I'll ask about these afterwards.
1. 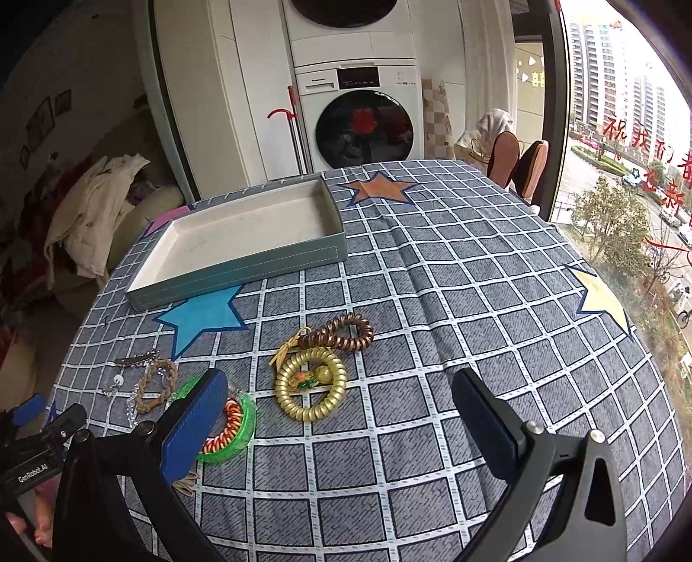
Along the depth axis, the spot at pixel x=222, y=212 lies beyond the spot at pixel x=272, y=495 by 29 cm.
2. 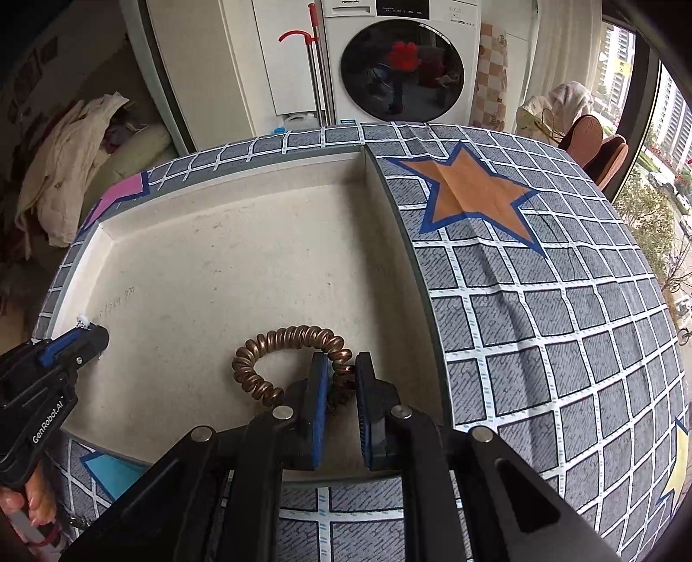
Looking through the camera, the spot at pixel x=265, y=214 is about 20 cm away.
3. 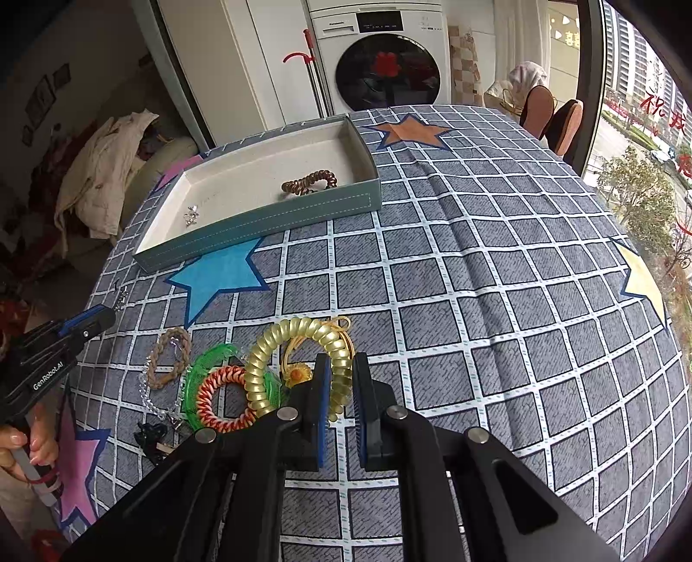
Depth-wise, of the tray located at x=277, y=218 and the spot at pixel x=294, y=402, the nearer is the spot at pixel x=294, y=402.
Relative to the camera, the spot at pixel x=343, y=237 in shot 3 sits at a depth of 23 cm.
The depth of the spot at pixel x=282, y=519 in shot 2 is 9 cm.
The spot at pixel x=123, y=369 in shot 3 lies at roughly 20 cm from the camera.
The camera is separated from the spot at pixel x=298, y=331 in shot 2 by 13 cm.
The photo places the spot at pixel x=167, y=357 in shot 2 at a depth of 14 cm.
